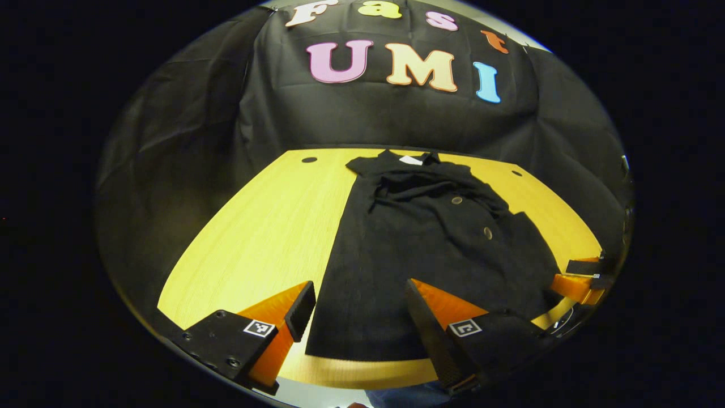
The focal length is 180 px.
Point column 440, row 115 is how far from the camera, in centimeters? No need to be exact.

Close to 67 cm.

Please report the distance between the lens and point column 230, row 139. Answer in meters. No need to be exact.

Close to 0.59 m.

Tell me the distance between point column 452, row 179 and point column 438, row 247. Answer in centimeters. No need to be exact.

They're about 16 cm apart.

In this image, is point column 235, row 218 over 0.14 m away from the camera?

yes

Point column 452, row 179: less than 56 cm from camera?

yes

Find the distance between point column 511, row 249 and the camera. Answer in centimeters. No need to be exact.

It's about 18 cm away.

